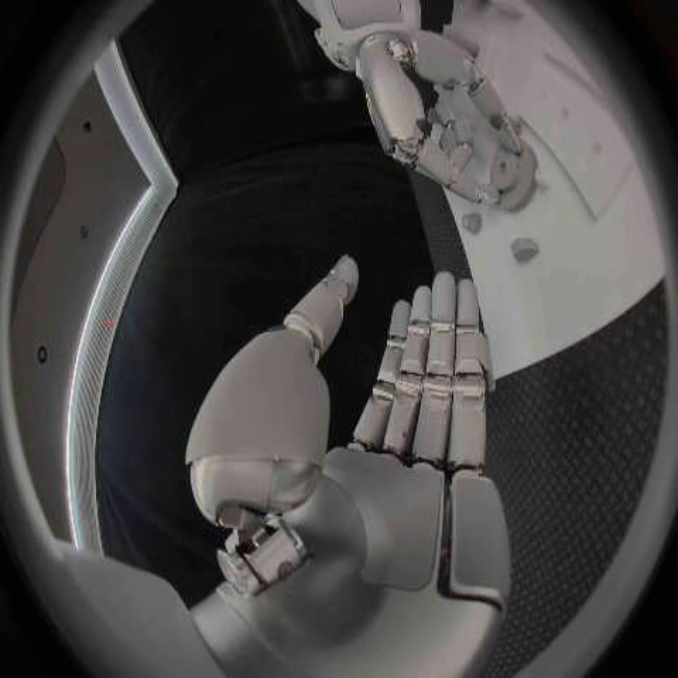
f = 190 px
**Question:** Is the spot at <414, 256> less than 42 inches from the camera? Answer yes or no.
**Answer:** yes

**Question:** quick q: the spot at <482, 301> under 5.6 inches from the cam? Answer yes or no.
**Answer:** no

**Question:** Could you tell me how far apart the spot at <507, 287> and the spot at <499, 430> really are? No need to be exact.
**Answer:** 5 inches

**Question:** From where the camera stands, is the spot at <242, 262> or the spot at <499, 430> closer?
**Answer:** the spot at <499, 430>

